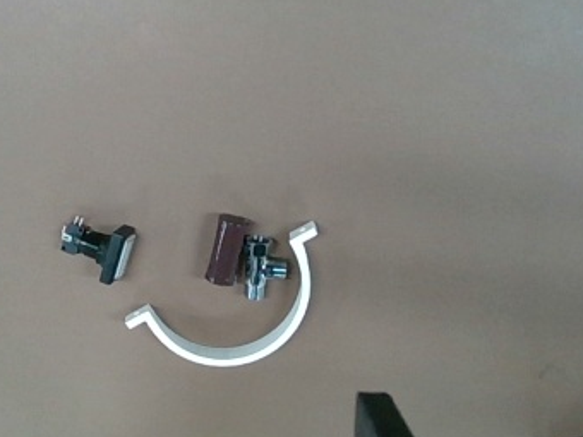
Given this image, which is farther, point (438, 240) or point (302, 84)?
point (438, 240)

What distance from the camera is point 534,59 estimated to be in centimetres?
60.4

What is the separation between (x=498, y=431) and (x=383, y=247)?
22.7cm

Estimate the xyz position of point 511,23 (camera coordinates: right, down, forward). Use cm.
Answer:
(18.8, -17.0, 59.4)

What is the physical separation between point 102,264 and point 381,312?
0.27 metres

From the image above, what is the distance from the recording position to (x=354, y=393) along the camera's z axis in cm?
67.7

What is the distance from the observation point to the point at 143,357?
2.127 feet

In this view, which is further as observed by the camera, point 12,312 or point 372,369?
point 372,369

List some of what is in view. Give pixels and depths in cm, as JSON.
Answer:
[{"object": "metal fitting", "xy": [259, 264], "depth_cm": 61.5}, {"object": "small black clip", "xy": [102, 247], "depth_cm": 59.5}]

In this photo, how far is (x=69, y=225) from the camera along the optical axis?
59.9 centimetres

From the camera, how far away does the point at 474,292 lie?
0.66 metres

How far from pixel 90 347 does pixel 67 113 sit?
230mm

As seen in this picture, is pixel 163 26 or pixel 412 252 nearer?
pixel 163 26

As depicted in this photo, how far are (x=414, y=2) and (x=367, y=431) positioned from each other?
0.50 meters

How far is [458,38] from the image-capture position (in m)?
0.59

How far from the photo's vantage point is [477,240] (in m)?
0.65

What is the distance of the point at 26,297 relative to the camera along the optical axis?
0.62m

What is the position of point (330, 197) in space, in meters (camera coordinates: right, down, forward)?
(0.034, -0.020, 0.621)
